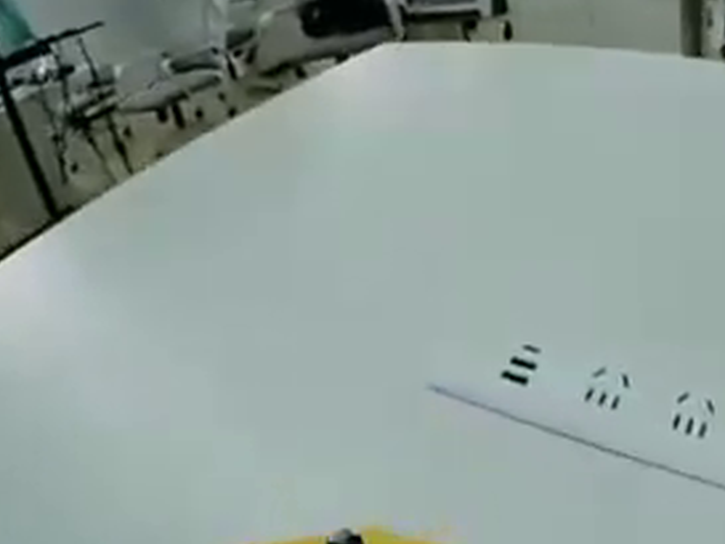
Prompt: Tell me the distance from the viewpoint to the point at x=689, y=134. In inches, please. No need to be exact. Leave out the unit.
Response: 17

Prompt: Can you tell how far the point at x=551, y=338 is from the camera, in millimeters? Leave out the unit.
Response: 269

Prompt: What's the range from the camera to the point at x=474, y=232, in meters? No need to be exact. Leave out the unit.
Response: 0.36

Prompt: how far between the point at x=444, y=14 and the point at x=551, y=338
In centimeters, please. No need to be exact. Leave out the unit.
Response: 245

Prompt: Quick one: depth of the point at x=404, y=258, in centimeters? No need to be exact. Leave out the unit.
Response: 35

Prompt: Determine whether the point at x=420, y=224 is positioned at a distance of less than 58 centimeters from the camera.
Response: yes

